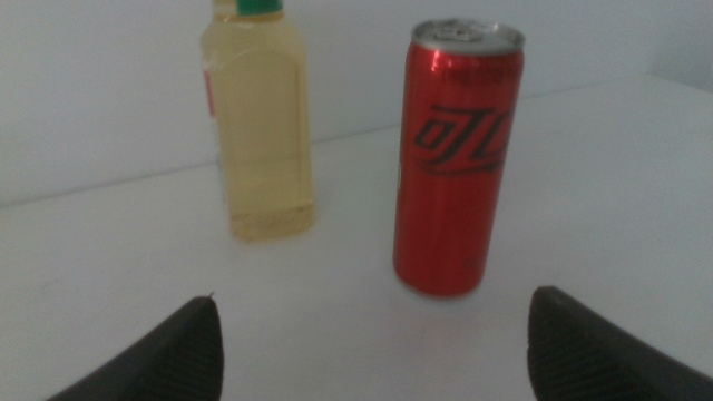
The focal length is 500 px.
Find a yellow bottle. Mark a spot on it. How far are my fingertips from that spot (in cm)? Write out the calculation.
Where the fingertips would meet: at (373, 332), depth ≈ 11.9 cm
Yellow bottle: at (259, 123), depth ≈ 30.3 cm
Ahead = object depth - fingertip depth = 30.3 - 11.9 = 18.4 cm
Right of the fingertips ≈ -6.2 cm
Down from the fingertips ≈ -7.8 cm
Total distance = √(ahead² + right² + down²) = √(18.4² + (-6.2)² + (-7.8)²) = 20.9 cm
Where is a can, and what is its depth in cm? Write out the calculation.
Location: (457, 156)
Edges: (400, 149), (503, 165)
Apparent size = √((503 - 400)² + (165 - 149)²) = 104 px
Physical size ≈ 5.4 cm
Distance from the camera = focal length × physical size / apparent size = 500 × 5.4 / 104 = 26.0 cm
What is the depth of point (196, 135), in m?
0.441
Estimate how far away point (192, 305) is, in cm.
11.0
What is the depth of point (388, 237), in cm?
36.8
